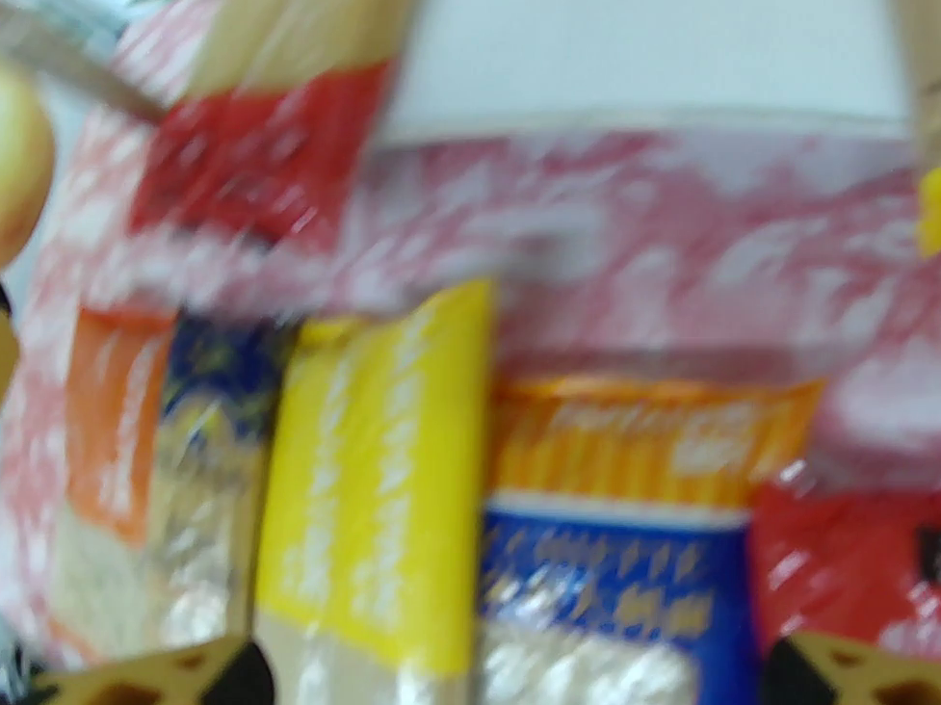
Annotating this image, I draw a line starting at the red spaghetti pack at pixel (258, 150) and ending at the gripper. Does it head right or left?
Right.
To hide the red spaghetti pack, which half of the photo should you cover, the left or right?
Left.
